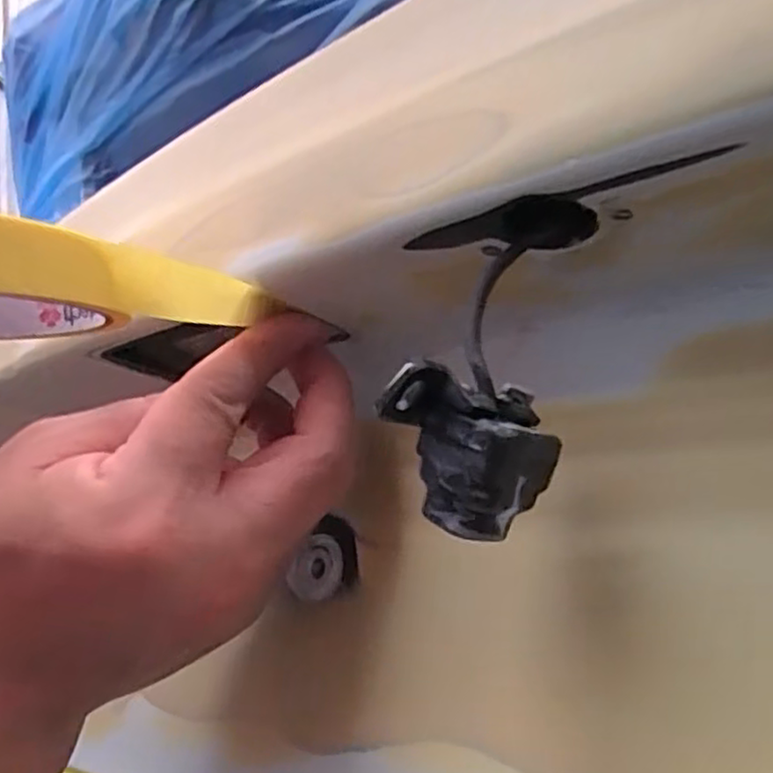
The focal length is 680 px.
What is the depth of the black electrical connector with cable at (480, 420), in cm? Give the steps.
Edge pixels: (527, 198), (469, 542)
True size ≈ 7.0 cm
Size in the image = √((527 - 469)² + (542 - 198)²) = 349 px
Distance from the camera = focal length · true size / size in the image = 680 · 7.0 / 349 = 13.6 cm
